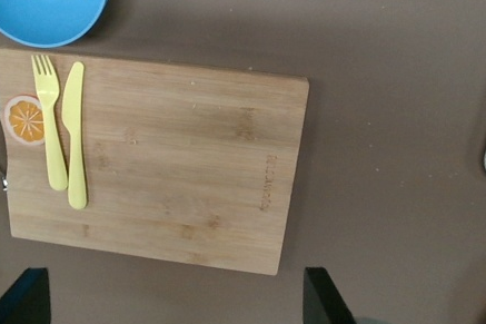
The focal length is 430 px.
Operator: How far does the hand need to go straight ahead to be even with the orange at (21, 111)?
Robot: 30.9 centimeters
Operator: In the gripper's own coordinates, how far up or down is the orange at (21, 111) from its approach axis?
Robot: up 3.8 centimeters
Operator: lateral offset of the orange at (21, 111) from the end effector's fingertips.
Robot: left 19.0 centimeters
